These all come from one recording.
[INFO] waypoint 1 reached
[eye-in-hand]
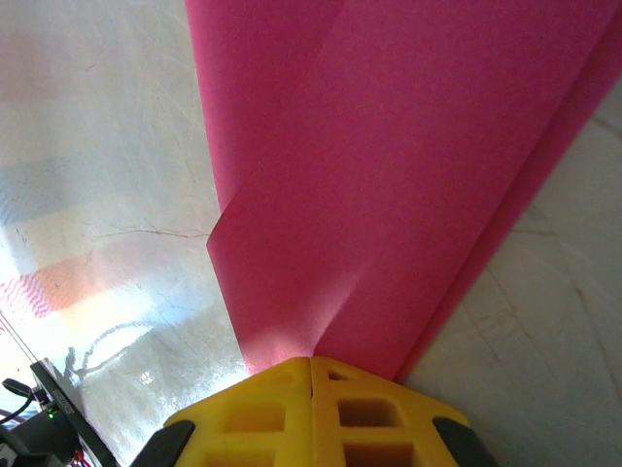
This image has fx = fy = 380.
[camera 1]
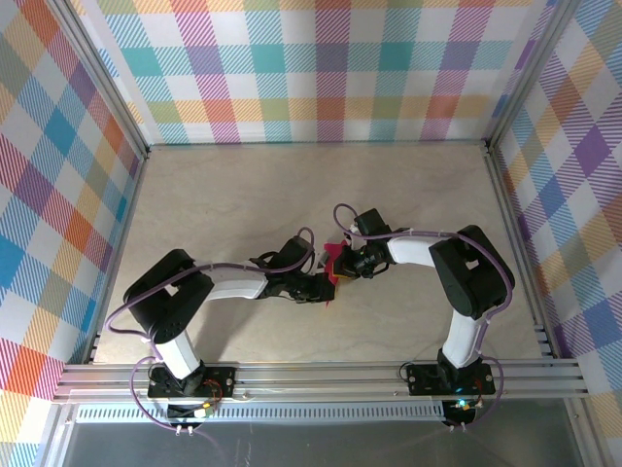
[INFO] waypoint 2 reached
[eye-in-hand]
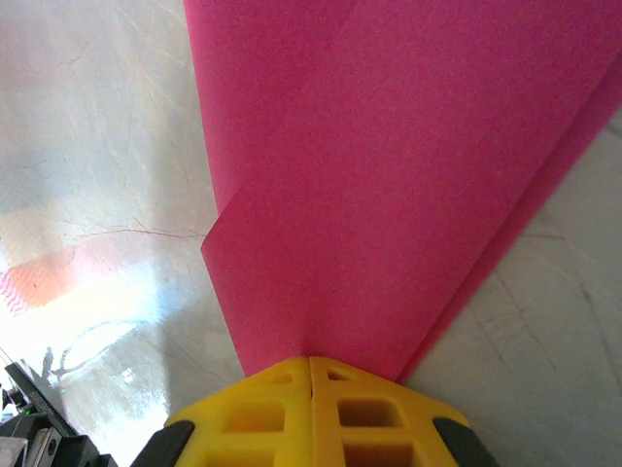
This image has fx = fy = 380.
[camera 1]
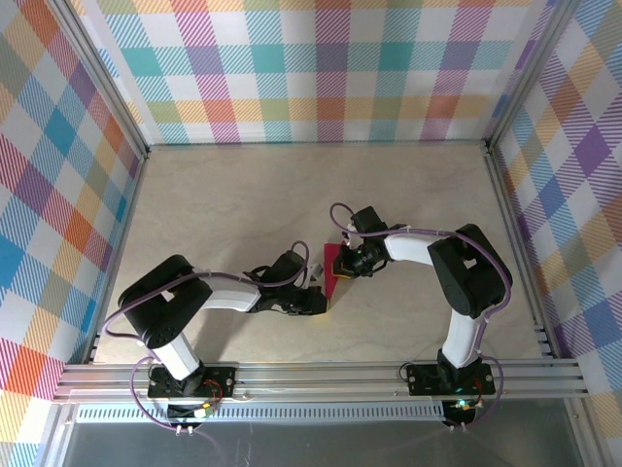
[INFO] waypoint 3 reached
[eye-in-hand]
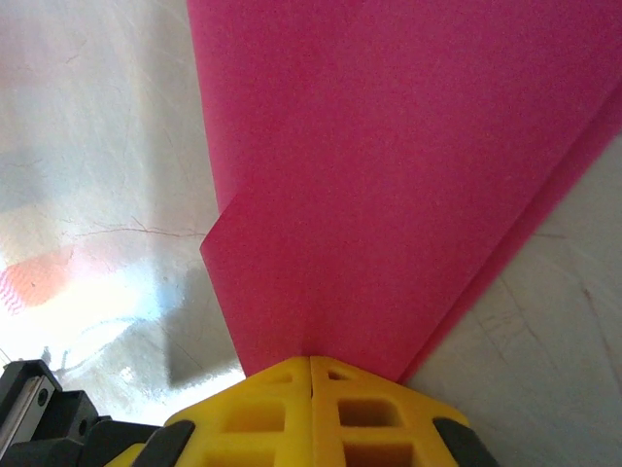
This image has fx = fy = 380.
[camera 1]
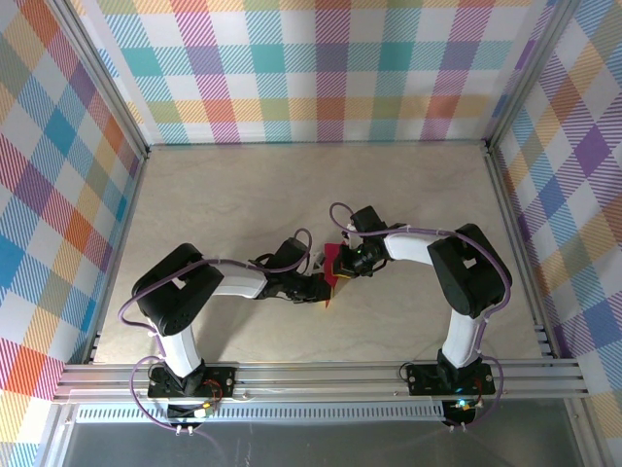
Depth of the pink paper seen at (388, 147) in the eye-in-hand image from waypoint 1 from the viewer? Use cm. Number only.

5.9

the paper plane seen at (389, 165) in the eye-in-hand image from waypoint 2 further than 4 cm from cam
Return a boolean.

True

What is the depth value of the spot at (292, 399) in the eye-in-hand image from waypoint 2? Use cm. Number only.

7.0

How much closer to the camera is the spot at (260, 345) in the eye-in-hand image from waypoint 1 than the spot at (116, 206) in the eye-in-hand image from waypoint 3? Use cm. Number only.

2.6

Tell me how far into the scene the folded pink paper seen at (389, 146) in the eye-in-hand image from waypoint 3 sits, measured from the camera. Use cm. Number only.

6.0

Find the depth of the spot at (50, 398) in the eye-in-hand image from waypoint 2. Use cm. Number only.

36.9

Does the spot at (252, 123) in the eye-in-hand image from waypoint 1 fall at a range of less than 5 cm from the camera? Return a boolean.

False

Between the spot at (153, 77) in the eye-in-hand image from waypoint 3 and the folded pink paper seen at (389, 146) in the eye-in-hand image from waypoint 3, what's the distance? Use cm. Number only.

6.3

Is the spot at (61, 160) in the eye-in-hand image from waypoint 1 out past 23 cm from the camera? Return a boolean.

False

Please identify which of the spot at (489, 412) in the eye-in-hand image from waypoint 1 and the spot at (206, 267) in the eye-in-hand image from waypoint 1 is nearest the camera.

spot at (489, 412) in the eye-in-hand image from waypoint 1

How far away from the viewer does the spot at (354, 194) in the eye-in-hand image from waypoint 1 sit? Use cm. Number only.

6.6

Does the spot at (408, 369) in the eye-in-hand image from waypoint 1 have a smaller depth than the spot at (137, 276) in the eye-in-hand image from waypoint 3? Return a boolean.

True

